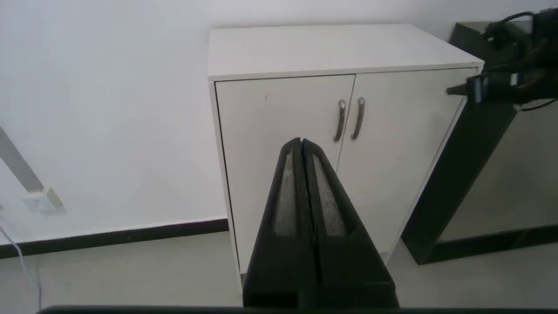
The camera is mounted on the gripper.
further back: the spot at [498, 255] or the spot at [119, 146]:
spot at [498, 255]
further back: the spot at [72, 142] or the spot at [156, 201]:
spot at [156, 201]
further back: the spot at [75, 272] or the spot at [131, 81]:
spot at [75, 272]
measured depth of the spot at [336, 111] (mm):
625
line length the spot at [156, 201] to the spot at [119, 146] (mm):
281
3D distance between the spot at [75, 272] and the spot at [498, 255] (mm):
1811
direct distance the spot at [336, 111]–the spot at [72, 142] (mm):
840
